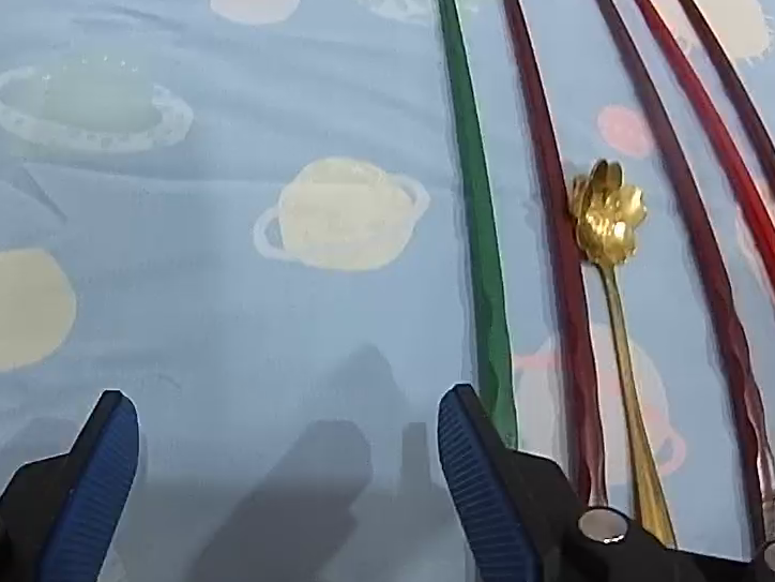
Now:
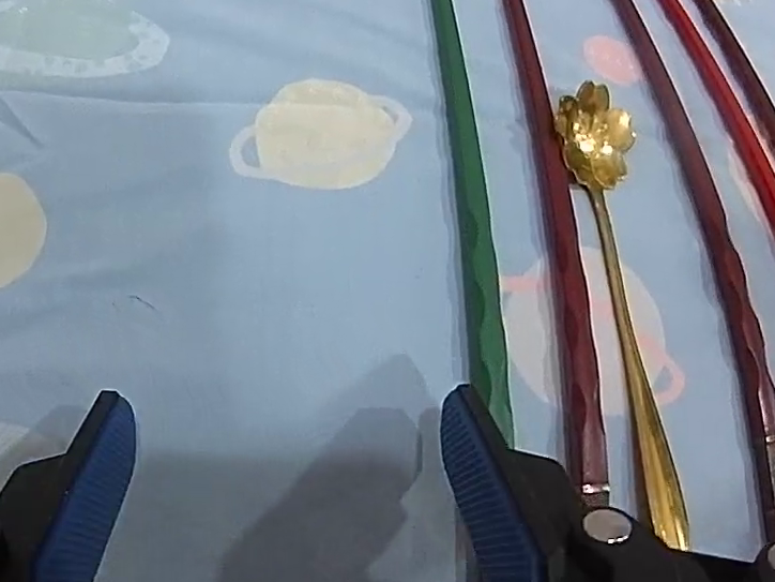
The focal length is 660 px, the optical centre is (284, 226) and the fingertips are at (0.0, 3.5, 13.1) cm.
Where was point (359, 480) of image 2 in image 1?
[369, 540]
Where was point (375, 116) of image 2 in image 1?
[394, 196]
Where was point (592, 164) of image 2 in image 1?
[605, 245]
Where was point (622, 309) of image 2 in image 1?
[628, 382]
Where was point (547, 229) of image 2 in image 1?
[558, 307]
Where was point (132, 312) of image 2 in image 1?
[160, 390]
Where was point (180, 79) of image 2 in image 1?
[204, 156]
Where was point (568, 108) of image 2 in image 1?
[583, 189]
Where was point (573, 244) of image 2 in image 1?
[583, 321]
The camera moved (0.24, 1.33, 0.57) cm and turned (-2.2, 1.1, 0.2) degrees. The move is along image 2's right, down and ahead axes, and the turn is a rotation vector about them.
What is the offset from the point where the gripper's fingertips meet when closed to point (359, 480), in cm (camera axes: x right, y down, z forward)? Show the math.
In image 1: (369, 540)
Lens distortion: too large to triangulate
Depth: about 12.5 cm
Right of the camera: about 1.5 cm
Down from the camera: about 5.1 cm
Offset = (right, down, depth) - fingertips = (1.5, 5.1, 12.5) - (0.0, 3.5, 13.1) = (1.5, 1.6, -0.6) cm
Would closing now pinch that exact spot? maybe
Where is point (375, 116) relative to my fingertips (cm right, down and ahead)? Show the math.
In image 1: (394, 196)
Lens distortion: small
Corrected for the turn = (394, 196) rotated by (2.2, -1.1, -0.2) degrees = (381, 170)
Disparity in y = 170 - 116 = 54 px
Pixels from centre = 170 - 226 = -56 px
Depth = (focal length * move down - pixels from centre * move ahead) / disparity = (660 * 1.33 - (-56) * 0.57) / 54 = (877.8 - (-31.92)) / 54 = 909.72 / 54 = 16.8 cm
Right of the camera = (x - centre x) * depth / focal length = (375 - 284) * 16.8 / 660 = 2.3 cm
Down from the camera = (y - centre y) * depth / focal length = (116 - 226) * 16.8 / 660 = -2.8 cm
Offset = (right, down, depth) - fingertips = (2.3, -2.8, 16.8) - (0.0, 3.5, 13.1) = (2.3, -6.3, 3.7) cm
Would closing now pinch that exact spot? no
